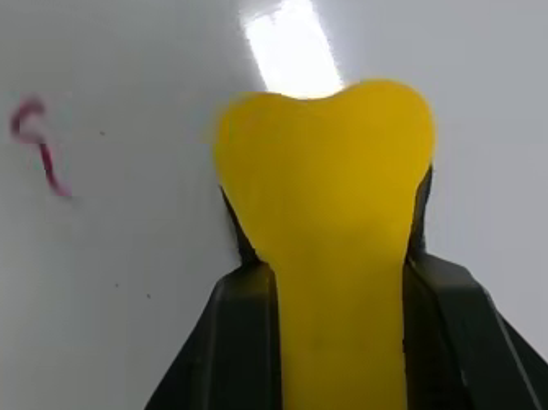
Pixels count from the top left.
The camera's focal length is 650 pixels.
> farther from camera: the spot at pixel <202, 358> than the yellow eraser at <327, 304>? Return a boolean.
false
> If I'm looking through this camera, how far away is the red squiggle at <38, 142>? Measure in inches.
about 5.0 in
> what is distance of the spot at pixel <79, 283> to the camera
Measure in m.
about 0.124 m
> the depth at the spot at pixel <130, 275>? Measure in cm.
about 12.4 cm
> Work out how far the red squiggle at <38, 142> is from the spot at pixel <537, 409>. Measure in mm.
about 102 mm
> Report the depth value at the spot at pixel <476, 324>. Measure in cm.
about 7.4 cm
